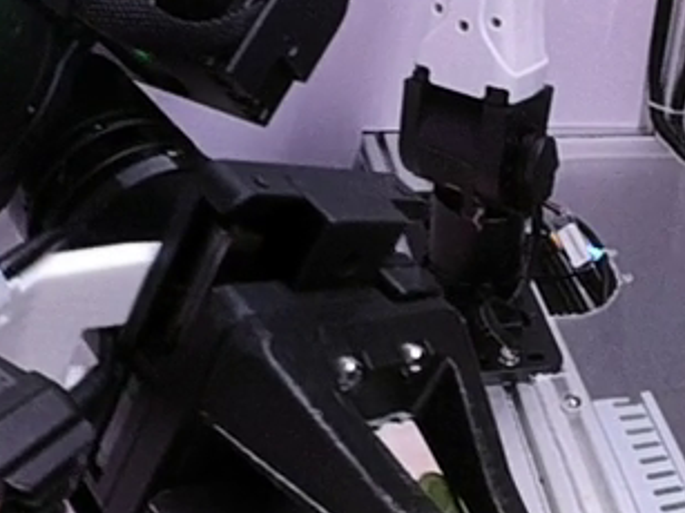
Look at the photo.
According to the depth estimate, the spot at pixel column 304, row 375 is 136mm from the camera.
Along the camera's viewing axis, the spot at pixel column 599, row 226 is 581mm out.
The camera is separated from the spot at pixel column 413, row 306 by 172mm.
